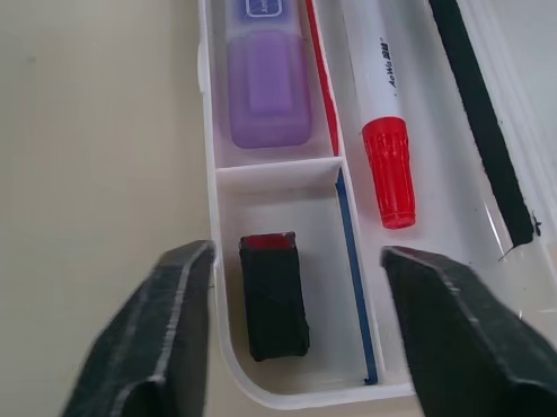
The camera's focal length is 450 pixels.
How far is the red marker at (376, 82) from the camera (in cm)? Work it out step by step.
Actual size ≈ 1.2 cm
Edge pixels: (355, 86), (394, 80)
Size in the image = √((394 − 355)² + (86 − 80)²) = 39 px
Distance = focal length × actual size ÷ size in the image = 450 × 1.2 ÷ 39 = 13.8 cm
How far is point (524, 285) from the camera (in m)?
0.12
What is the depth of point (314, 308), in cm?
12.2
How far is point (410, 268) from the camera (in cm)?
8.3
